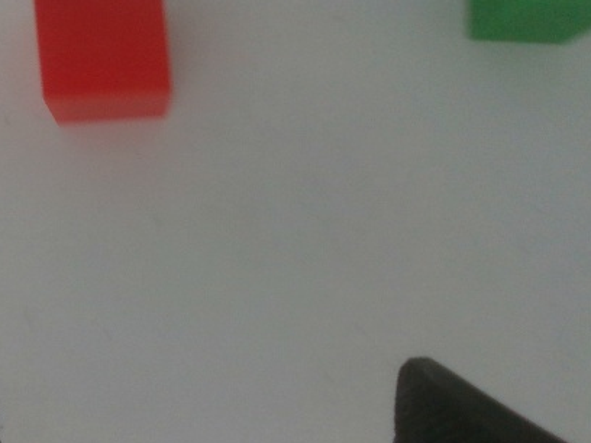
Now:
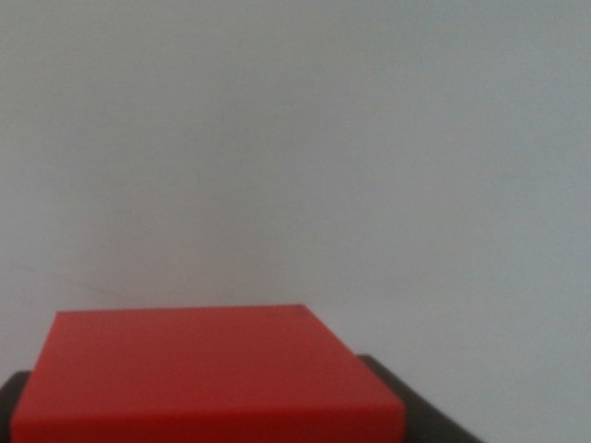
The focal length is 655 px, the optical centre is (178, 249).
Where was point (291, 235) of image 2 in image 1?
out of view
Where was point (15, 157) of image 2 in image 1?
out of view
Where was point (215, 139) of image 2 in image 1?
out of view
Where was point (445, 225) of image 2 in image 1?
out of view
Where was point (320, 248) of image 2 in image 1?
out of view
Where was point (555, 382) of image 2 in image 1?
out of view
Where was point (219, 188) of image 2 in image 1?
out of view
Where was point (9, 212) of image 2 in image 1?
out of view
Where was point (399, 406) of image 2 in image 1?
on the gripper
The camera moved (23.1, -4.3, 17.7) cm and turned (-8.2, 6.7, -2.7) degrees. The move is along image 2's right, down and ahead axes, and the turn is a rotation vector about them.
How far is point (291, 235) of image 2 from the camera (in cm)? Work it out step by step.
Match in image 1: out of view, so can't triangulate
Depth by eye ≈ 17.7 cm
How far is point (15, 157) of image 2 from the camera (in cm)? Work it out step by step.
Match in image 1: out of view, so can't triangulate
Depth by eye ≈ 16.8 cm
